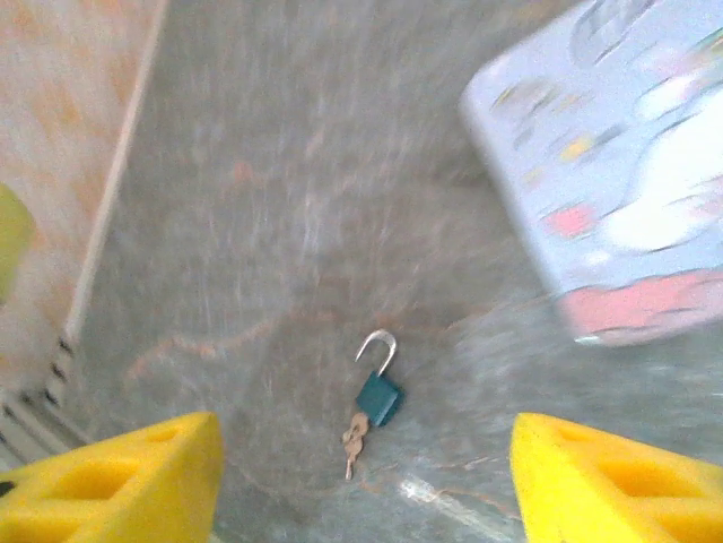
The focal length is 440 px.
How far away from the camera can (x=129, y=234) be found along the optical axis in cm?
43.0

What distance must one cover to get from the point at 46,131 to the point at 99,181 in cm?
7.4

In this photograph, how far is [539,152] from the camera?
0.175m

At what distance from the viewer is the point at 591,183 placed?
0.539 ft

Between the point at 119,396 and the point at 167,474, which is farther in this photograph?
the point at 119,396

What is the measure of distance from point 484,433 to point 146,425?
292mm

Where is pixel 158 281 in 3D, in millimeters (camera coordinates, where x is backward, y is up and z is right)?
(-397, -12, -187)

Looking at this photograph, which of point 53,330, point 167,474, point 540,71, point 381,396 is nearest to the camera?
point 167,474

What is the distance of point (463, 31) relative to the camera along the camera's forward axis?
0.284 metres

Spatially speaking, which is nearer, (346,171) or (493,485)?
(493,485)

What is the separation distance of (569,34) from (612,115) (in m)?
0.040

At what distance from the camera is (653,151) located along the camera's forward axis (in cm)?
15.6

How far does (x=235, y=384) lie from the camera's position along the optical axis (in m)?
0.334

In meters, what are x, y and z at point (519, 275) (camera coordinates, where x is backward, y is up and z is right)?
(-0.245, -0.004, 0.085)

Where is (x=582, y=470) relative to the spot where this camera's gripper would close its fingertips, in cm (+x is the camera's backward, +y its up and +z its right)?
(2.6, 0.4, 3.3)

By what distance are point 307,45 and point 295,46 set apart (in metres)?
0.013

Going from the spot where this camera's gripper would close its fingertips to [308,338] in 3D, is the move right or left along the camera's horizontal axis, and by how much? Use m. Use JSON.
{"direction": "left", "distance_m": 0.040}

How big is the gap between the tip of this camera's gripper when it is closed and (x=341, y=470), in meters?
0.210

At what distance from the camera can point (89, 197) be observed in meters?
0.523

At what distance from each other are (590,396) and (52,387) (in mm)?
532

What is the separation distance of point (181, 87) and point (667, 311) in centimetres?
43.7

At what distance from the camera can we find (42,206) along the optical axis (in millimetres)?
486

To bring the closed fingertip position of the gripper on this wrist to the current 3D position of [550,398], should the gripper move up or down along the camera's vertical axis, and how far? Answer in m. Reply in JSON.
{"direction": "down", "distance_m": 0.033}

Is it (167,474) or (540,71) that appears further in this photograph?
(540,71)

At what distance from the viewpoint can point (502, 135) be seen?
18.4 cm

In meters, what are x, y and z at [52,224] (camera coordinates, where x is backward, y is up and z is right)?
(-0.497, 0.049, -0.356)

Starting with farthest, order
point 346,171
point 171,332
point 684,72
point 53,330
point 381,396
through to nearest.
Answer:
point 53,330, point 171,332, point 346,171, point 381,396, point 684,72
